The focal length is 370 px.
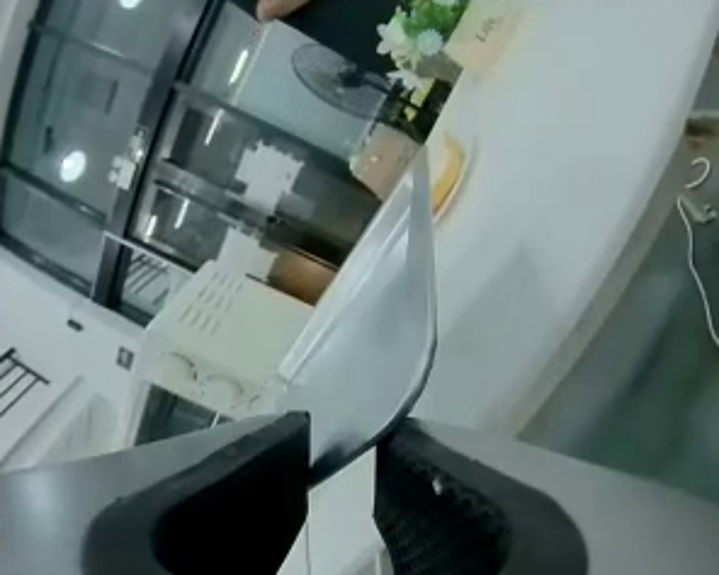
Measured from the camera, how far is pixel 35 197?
10.177 ft

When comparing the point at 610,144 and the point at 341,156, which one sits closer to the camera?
the point at 610,144

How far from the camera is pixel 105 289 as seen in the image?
137.46 inches

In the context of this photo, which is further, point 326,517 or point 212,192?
point 212,192

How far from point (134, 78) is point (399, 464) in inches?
150.87

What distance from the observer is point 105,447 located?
402.0 centimetres

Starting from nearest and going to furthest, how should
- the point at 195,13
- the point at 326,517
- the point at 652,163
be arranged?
the point at 652,163, the point at 326,517, the point at 195,13

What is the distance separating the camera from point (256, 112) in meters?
2.884

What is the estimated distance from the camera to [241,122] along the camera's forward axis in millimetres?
2904

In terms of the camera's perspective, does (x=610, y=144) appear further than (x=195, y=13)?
No

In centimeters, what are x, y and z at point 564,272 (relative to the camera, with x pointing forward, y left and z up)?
(19.6, -11.7, 0.6)

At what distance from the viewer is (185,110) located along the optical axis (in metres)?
2.832

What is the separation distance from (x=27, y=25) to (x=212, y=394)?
14.867 ft

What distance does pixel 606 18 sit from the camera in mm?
227

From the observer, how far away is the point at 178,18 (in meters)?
2.494

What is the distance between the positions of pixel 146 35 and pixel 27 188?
2.167 metres

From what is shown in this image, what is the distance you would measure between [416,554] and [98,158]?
160.54 inches

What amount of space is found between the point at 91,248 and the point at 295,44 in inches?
115.80

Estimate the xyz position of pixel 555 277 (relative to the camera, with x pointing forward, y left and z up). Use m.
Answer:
(0.203, -0.114, 0.004)

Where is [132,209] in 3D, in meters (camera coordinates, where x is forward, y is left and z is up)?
(3.165, 2.214, 0.717)

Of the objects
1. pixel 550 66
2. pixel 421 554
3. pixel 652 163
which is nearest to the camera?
pixel 421 554

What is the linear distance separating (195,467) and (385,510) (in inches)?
2.30

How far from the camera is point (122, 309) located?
3.655 metres
